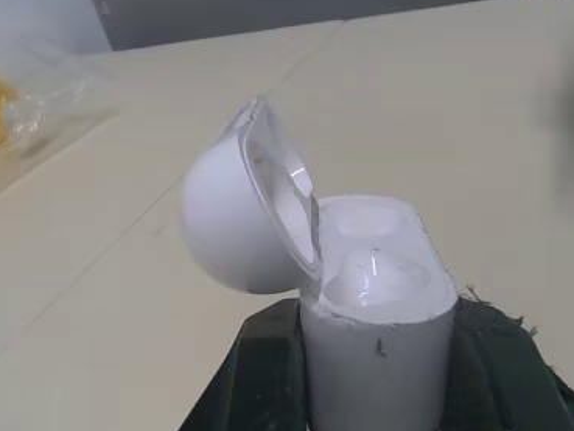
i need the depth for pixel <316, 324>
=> 7.7 cm
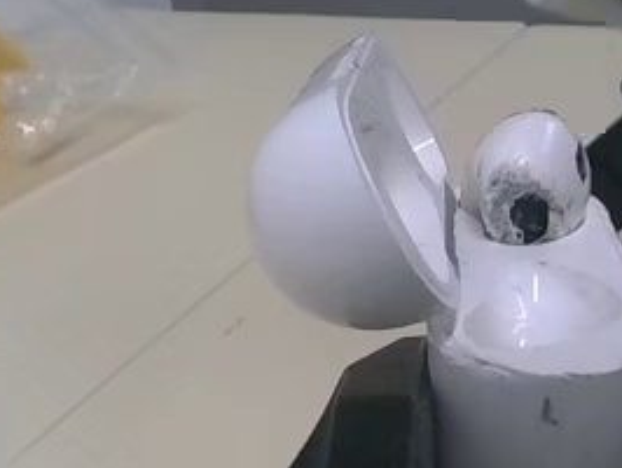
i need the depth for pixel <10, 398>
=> 31.1 cm
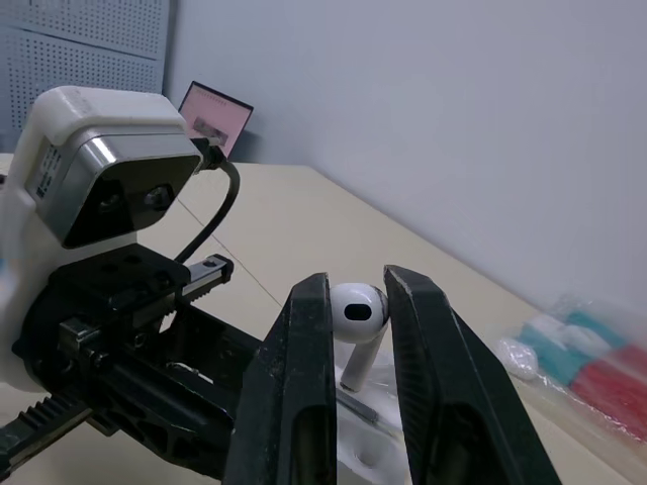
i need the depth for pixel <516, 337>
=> 48.9 cm
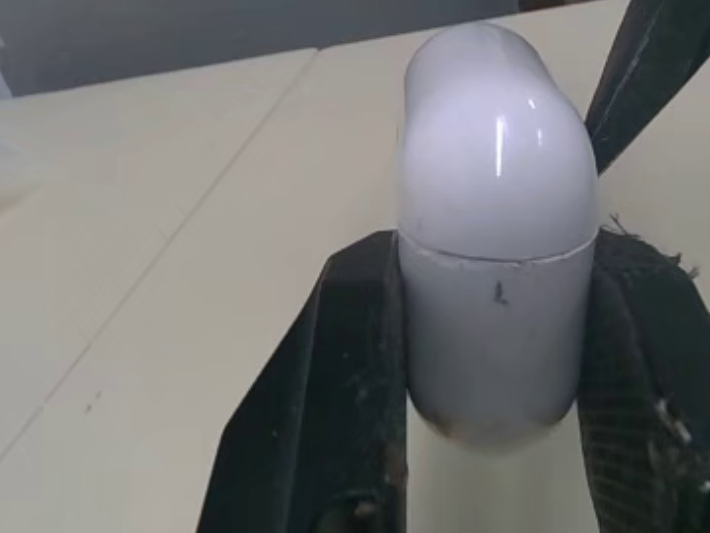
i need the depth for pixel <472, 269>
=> 7.5 cm
